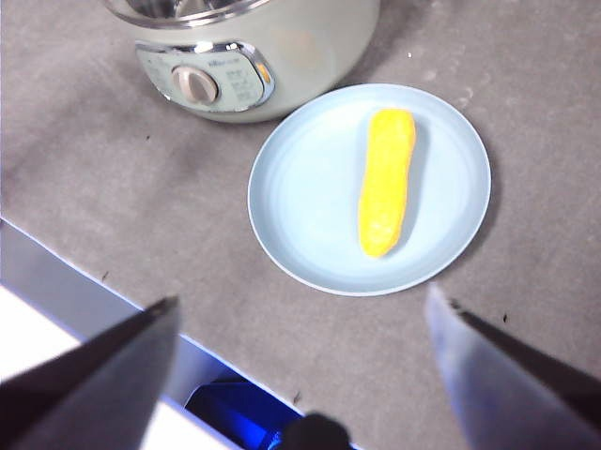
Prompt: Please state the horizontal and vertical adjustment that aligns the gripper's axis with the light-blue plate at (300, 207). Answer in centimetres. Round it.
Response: Left 1 cm and down 5 cm.

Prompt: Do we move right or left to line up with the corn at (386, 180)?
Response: Right.

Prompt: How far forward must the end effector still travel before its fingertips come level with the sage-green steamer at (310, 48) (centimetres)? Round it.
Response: Around 27 cm.

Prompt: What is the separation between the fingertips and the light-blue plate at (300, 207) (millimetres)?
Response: Around 247 mm.

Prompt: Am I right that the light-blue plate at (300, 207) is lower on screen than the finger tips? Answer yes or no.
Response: No.

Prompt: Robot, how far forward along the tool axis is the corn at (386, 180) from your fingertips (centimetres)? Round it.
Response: Around 21 cm.

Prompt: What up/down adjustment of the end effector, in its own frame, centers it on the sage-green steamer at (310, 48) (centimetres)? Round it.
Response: Up 8 cm.

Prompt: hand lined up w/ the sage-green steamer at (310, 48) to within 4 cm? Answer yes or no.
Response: No.

